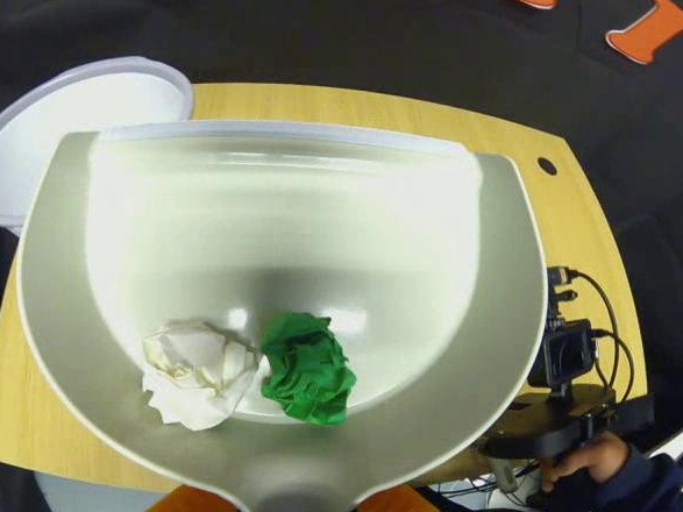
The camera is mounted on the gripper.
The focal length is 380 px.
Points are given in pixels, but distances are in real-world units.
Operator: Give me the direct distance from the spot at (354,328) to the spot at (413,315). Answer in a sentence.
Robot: The estimated distance from the spot at (413,315) to the spot at (354,328) is 2.9 cm.
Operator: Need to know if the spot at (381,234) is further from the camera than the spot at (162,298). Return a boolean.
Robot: true
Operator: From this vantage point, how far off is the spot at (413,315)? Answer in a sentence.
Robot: Relative to the camera, the spot at (413,315) sits at a depth of 17.1 cm.
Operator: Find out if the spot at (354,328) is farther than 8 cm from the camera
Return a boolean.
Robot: true
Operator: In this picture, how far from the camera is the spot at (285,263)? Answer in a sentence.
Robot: The estimated depth of the spot at (285,263) from the camera is 16.9 cm.
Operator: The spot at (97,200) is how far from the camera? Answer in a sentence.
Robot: Seen from the camera, the spot at (97,200) lies at a depth of 14.6 cm.
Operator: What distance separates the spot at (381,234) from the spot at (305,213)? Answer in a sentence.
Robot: As the crow flies, the spot at (381,234) to the spot at (305,213) is 3.8 cm.
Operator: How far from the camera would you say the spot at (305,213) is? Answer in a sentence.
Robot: Measured from the camera, the spot at (305,213) is 17.3 cm away.
